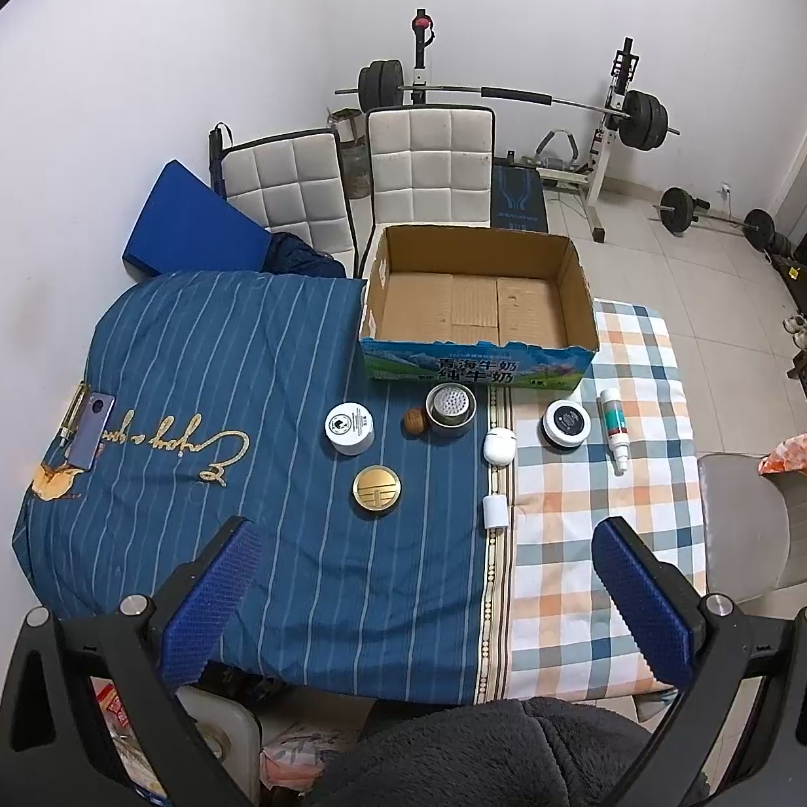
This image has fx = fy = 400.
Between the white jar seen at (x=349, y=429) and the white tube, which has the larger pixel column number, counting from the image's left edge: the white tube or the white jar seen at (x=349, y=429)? the white tube
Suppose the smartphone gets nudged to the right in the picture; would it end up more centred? yes
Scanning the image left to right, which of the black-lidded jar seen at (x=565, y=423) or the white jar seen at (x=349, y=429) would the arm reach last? the black-lidded jar
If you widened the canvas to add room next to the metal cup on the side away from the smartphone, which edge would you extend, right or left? right
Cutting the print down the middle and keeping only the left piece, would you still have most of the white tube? no
